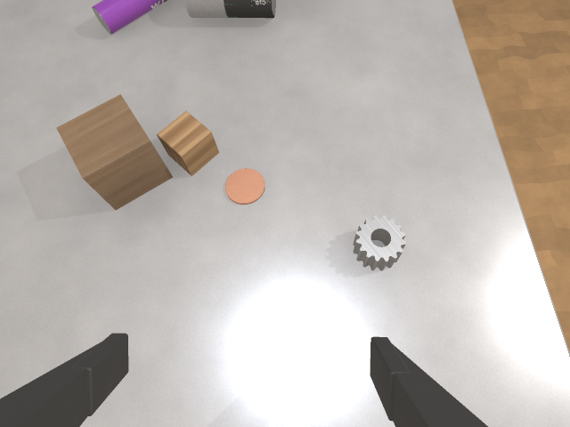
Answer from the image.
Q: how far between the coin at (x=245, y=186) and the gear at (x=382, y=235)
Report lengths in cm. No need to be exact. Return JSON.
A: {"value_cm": 8}
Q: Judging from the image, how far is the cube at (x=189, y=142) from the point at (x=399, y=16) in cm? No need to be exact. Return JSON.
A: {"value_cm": 18}
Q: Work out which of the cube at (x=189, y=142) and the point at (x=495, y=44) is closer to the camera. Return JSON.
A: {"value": "cube at (x=189, y=142)"}
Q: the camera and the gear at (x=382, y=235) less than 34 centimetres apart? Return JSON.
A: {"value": true}
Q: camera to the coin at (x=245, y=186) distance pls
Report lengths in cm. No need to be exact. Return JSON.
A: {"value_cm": 24}
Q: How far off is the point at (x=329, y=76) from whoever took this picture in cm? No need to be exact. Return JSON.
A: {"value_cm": 28}
